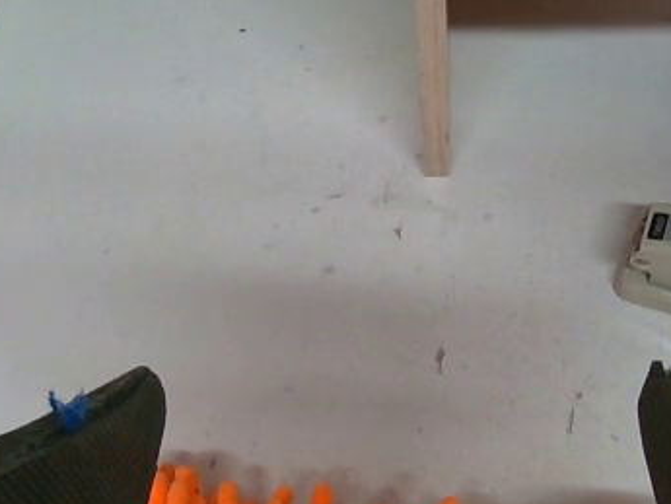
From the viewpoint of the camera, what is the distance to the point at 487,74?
37.6cm

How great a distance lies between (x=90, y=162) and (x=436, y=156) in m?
0.168

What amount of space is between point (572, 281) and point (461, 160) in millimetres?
78

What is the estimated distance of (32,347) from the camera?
0.333 meters

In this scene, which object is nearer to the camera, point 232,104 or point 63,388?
point 63,388

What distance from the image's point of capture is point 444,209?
34.0cm

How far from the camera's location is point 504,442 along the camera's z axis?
28.2 centimetres

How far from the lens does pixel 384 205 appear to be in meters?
0.345

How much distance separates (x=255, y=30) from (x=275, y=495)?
0.251 m

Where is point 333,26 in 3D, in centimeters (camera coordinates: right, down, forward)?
(0.0, -11.7, 40.5)

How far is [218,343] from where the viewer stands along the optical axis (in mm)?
322

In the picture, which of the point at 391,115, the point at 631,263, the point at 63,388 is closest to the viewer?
the point at 631,263

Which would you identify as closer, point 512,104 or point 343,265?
point 343,265

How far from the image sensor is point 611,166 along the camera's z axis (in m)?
0.339

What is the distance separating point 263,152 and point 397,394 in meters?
0.137

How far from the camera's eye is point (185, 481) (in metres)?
0.260

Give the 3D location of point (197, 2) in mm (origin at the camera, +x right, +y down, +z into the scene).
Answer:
(-74, -134, 427)

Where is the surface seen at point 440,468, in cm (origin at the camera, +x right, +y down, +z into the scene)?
(3.9, 8.1, 28.1)

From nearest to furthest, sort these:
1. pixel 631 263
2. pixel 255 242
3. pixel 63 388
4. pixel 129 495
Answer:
pixel 129 495, pixel 631 263, pixel 63 388, pixel 255 242

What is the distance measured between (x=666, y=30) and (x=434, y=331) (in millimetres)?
202

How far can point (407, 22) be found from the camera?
15.74 inches

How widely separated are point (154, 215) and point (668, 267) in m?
0.224

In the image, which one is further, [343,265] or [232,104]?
[232,104]
